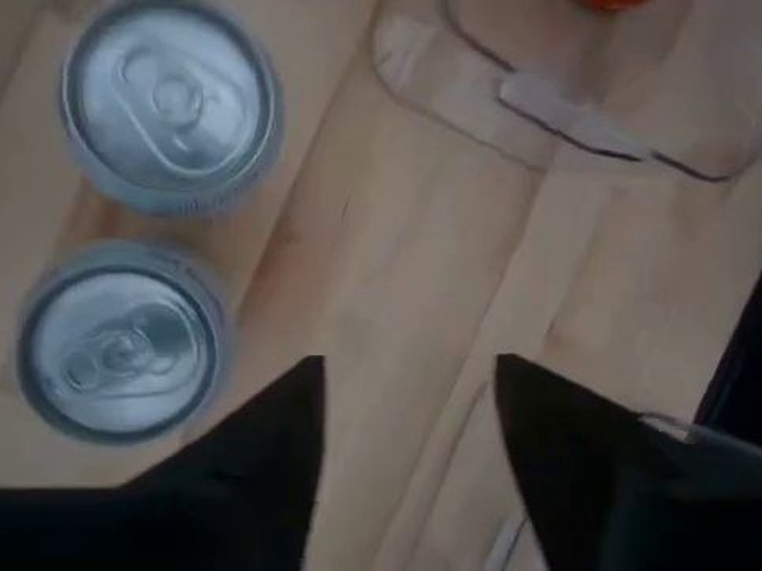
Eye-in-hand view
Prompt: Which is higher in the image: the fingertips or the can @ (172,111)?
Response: The can @ (172,111)

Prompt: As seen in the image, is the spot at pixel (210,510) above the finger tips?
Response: No

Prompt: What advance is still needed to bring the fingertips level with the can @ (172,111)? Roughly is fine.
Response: 5 cm

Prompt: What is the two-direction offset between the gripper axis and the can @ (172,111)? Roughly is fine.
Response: Left by 6 cm, up by 5 cm

